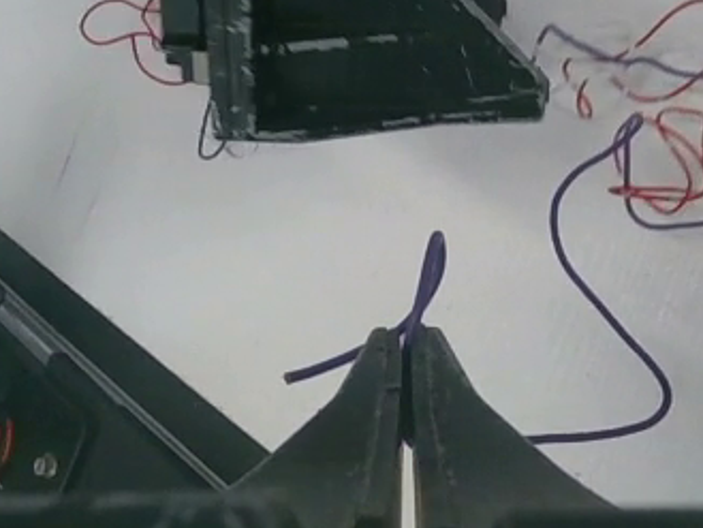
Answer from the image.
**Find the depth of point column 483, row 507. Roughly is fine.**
Roughly 3 inches.

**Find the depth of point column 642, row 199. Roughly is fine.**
Roughly 12 inches.

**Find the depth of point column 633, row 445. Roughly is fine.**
Roughly 11 inches.

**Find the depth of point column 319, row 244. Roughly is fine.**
Roughly 15 inches.

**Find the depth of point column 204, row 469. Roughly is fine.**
Roughly 16 inches.

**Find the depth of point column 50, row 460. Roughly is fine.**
Roughly 19 inches.

